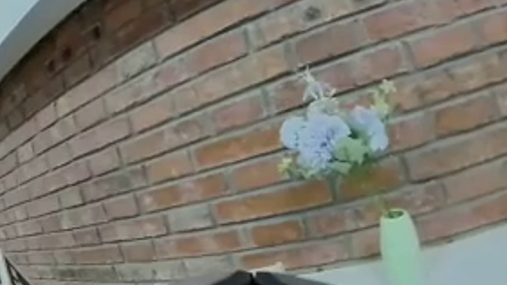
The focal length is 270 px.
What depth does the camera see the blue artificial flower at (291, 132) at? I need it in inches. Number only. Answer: 13.2
